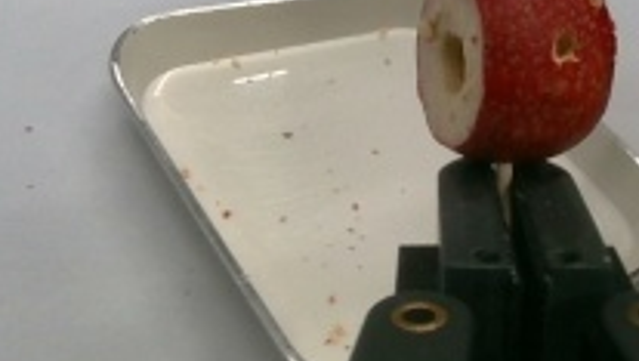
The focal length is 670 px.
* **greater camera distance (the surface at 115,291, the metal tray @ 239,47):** metal tray @ 239,47
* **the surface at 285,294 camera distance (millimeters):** 181
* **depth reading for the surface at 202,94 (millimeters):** 228
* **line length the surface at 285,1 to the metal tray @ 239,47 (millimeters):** 24
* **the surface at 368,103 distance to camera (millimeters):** 241
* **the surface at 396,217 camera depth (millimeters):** 207
